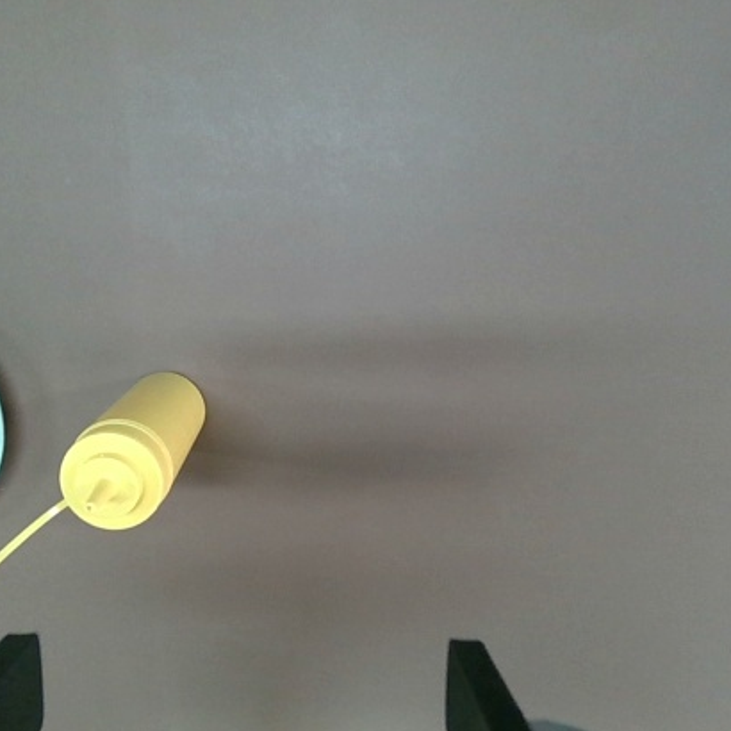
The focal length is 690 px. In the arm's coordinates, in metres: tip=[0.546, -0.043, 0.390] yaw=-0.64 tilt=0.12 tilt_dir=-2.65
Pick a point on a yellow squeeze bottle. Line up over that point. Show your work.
Yellow squeeze bottle: at (134, 453)
Spot straight below the gripper: (303, 365)
Offset right in the picture ≈ -0.092 m
Offset up in the picture ≈ -0.021 m
Picture right, in the arm's axes = (cos(yaw), sin(yaw)) = (cos(-0.64), sin(-0.64)) = (0.802, -0.597)
Picture up, in the arm's axes = (-sin(yaw), cos(yaw)) = (0.597, 0.802)
Move = offset right × picture right + offset up × picture up = -0.092 × (0.802, -0.597) + (-0.021) × (0.597, 0.802) = (-0.086, 0.038) m
New position = tip + move = (0.546, -0.043) + (-0.086, 0.038) = (0.460, -0.005) m
Distance to move = √((-0.086)² + 0.038²) = 0.094 m
Lined up before the move (within 0.02 m)? 0.094 ≥ 0.02, so no
